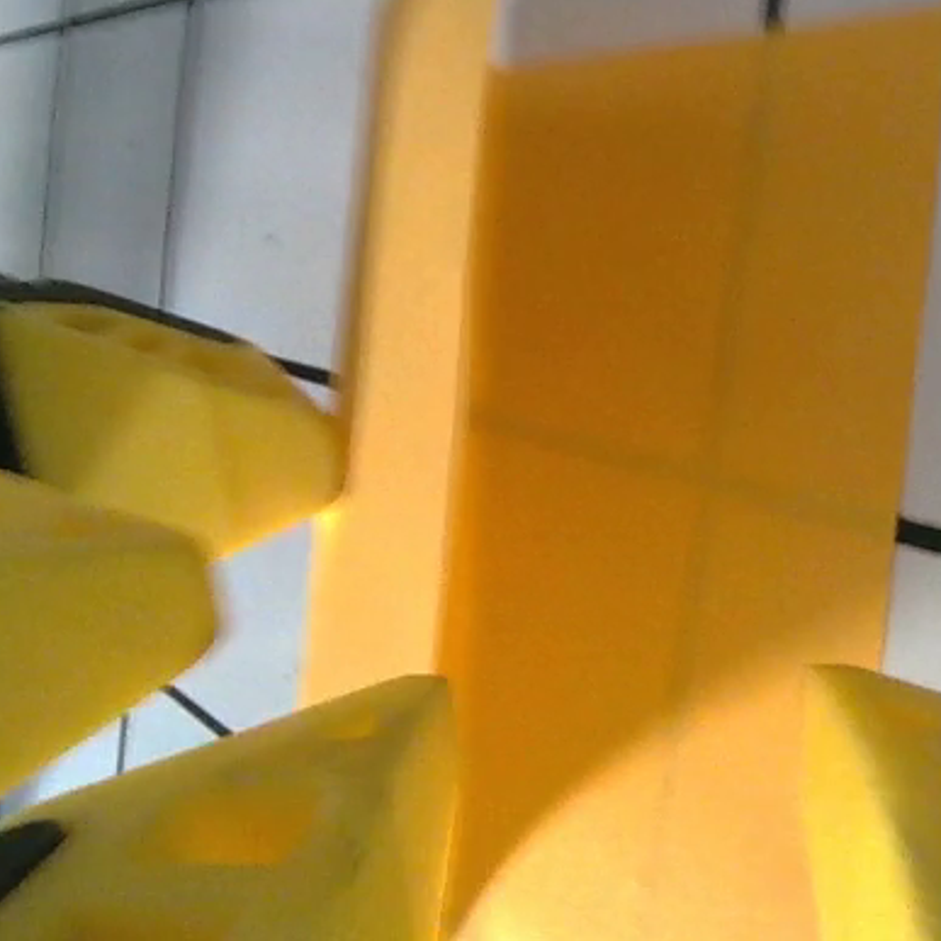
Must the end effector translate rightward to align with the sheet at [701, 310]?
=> yes
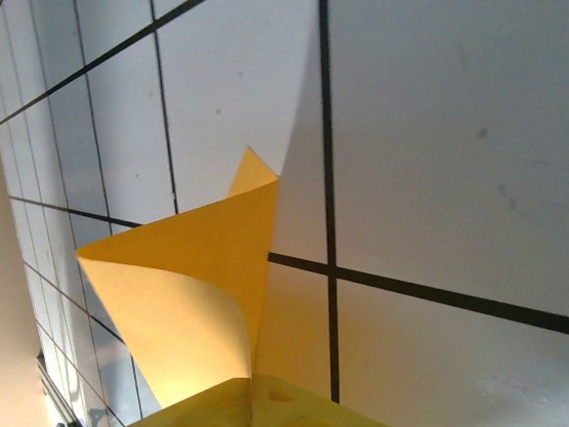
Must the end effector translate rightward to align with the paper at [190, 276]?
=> no
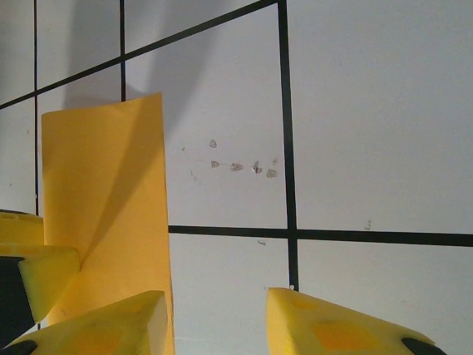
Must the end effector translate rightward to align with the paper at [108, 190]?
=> no
